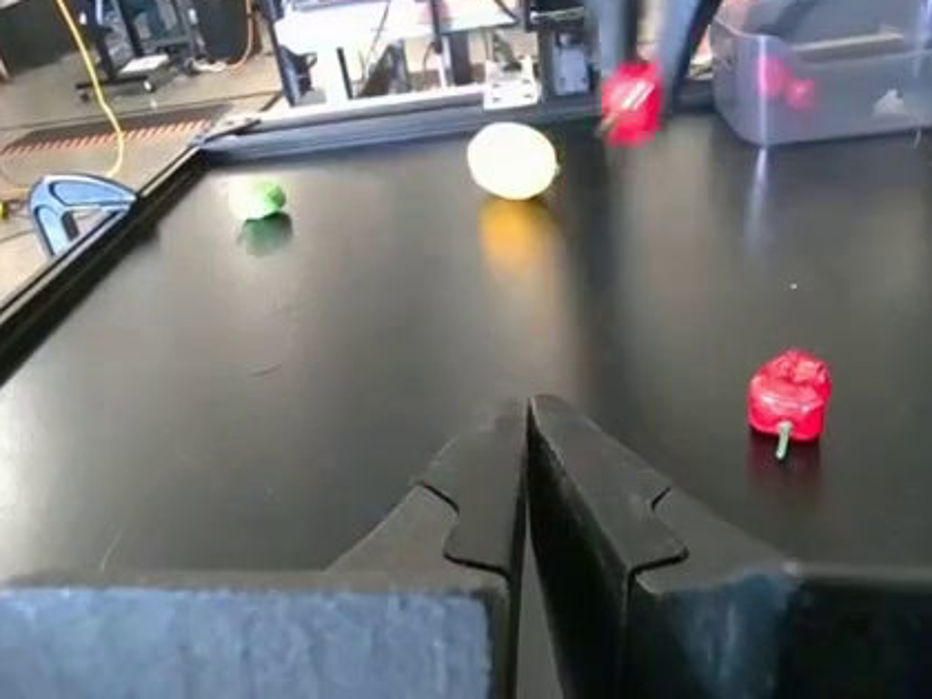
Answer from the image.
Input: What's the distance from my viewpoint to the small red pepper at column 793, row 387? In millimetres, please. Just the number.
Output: 264
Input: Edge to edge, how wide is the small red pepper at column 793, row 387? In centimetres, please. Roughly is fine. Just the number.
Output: 3
